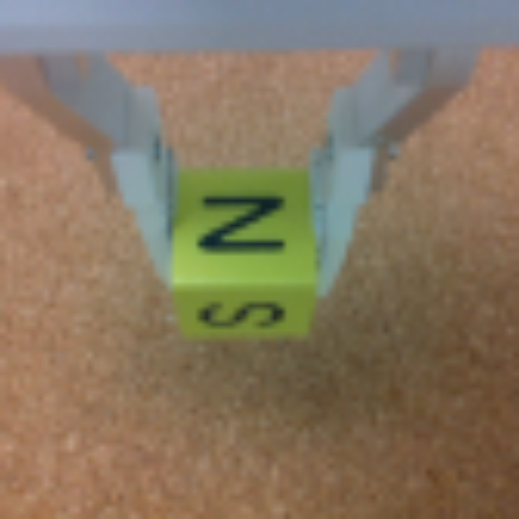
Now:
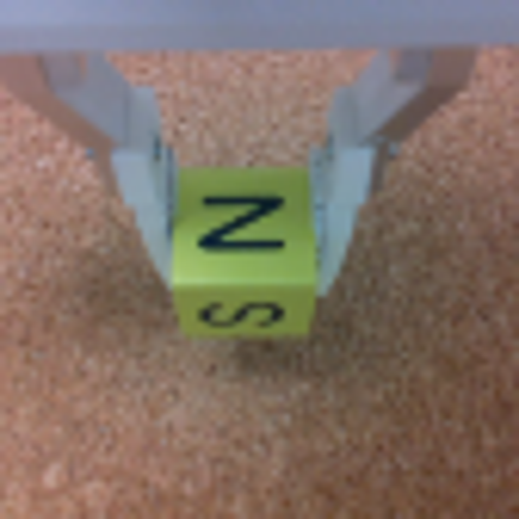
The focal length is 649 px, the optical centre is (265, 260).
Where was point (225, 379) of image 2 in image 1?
[195, 375]
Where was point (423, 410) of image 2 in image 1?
[336, 397]
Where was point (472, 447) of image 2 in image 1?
[368, 423]
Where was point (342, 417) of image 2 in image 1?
[278, 402]
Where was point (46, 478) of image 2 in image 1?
[66, 444]
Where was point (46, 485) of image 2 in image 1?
[66, 448]
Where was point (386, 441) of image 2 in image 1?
[308, 419]
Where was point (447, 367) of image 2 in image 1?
[356, 366]
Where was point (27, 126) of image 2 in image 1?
[45, 177]
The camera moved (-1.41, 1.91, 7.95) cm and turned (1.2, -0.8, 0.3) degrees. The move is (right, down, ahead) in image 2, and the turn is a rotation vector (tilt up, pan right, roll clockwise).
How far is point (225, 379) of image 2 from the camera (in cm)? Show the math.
Match in image 1: (195, 375)
Lens distortion: small
Corrected for the turn = (195, 375) rotated by (-1.2, 0.8, -0.3) degrees = (205, 389)
Shift in x = 205 - 225 = -20 px
Pixels from centre = 205 - 265 = -60 px
Depth = (focal length × move right - pixels from centre × move ahead) / shift = (649 × (-1.41) - (-60) × 7.95) / (-20) = (-915.09 - (-477)) / (-20) = -438.09 / (-20) = 21.9 cm
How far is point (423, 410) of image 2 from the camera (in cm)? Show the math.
Match in image 1: (336, 397)
Lens distortion: small
Corrected for the turn = (336, 397) rotated by (-1.2, 0.8, -0.3) degrees = (346, 411)
Shift in x = 346 - 423 = -77 px
Pixels from centre = 346 - 265 = 81 px
Depth = (focal length × move right - pixels from centre × move ahead) / shift = (649 × (-1.41) - 81 × 7.95) / (-77) = (-915.09 - 643.95) / (-77) = -1559.04 / (-77) = 20.2 cm
